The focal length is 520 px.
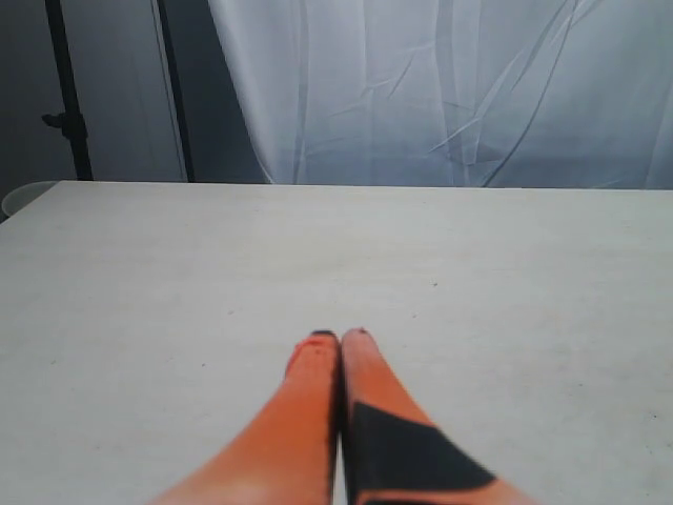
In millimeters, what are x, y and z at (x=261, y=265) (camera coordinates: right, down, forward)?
(-75, 37, 528)

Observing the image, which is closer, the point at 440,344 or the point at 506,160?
the point at 440,344

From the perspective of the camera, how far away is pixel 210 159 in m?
1.130

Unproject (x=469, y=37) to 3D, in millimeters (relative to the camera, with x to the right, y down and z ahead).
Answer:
(182, -259, 703)

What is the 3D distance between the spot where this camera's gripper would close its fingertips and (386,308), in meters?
0.346

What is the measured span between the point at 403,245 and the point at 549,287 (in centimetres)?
15.1

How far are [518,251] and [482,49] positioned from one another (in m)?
0.315

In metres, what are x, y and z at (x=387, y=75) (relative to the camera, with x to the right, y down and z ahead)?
(0.075, -0.217, 0.733)

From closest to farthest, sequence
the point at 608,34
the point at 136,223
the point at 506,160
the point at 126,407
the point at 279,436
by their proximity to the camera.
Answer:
1. the point at 279,436
2. the point at 126,407
3. the point at 136,223
4. the point at 608,34
5. the point at 506,160

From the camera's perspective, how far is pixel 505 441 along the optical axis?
0.334m

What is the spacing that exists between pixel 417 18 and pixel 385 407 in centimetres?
69.6

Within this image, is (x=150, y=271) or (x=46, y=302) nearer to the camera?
(x=46, y=302)

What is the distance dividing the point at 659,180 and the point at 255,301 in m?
0.644

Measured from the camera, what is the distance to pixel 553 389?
0.373 meters

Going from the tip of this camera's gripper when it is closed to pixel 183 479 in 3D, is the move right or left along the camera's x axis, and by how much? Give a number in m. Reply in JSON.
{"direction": "left", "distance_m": 0.093}

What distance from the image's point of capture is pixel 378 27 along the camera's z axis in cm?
70.6

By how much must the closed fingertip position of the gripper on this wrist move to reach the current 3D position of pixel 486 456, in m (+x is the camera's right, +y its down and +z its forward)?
(0.093, 0.109, 0.205)

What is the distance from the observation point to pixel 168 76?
1.037 metres

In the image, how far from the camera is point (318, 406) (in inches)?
3.27

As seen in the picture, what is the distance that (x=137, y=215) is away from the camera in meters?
0.634

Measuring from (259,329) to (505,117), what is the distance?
0.504m

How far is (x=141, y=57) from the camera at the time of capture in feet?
3.343

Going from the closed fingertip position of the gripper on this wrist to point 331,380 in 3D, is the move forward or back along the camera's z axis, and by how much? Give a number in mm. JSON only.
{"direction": "back", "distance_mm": 27}

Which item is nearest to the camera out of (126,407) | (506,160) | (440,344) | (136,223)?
(126,407)

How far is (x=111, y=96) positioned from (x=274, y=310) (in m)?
0.785

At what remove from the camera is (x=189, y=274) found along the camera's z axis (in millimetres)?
516

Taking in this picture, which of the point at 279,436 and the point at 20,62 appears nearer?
the point at 279,436
